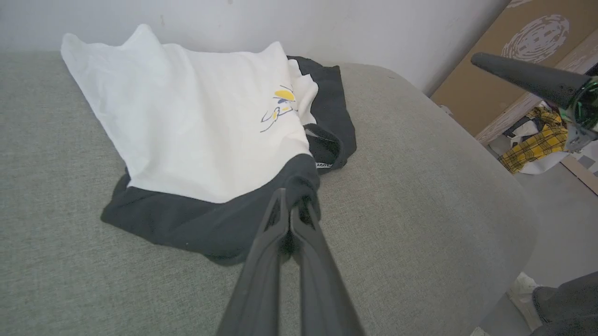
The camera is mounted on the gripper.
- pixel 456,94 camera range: 0.899 m.
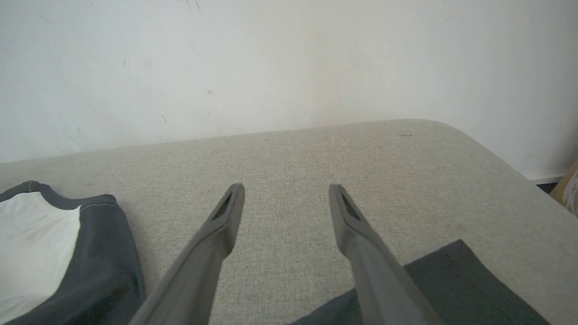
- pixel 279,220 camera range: 0.203 m.
